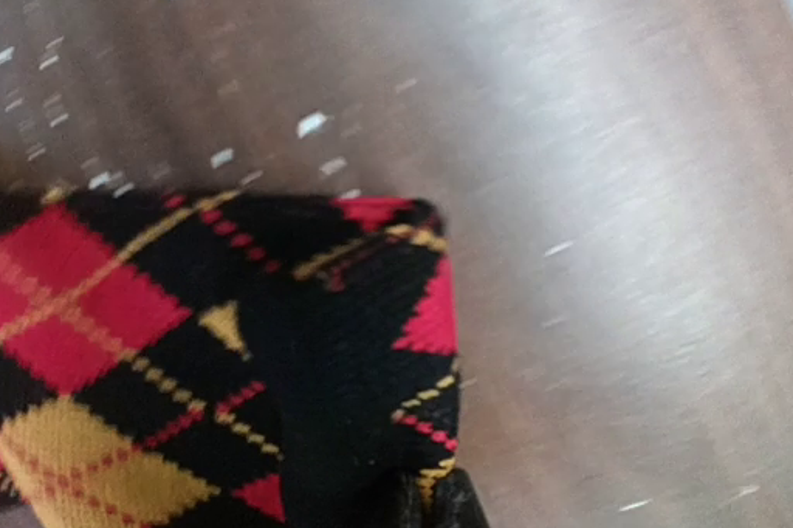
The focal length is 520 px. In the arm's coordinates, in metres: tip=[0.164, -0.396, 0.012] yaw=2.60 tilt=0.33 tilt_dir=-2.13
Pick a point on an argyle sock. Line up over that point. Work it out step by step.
Argyle sock: pixel (180, 373)
Spot straight below the gripper: (427, 476)
Gap right in the picture ≈ -0.045 m
Gap up in the picture ≈ 0.025 m
Picture right, in the arm's axes = (cos(yaw), sin(yaw)) = (cos(2.60), sin(2.60)) = (-0.857, 0.516)
Picture up, in the arm's axes = (-sin(yaw), cos(yaw)) = (-0.516, -0.857)
Move = gap right · picture right + gap up · picture up = -0.045 · (-0.857, 0.516) + 0.025 · (-0.516, -0.857) = (0.026, -0.045) m
Goal = tip + move = (0.164, -0.396) + (0.026, -0.045) = (0.190, -0.441) m
Distance to move = √(0.026² + (-0.045)²) = 0.052 m
Lined up to begin with (within 0.02 m)? 0.052 ≥ 0.02, so no
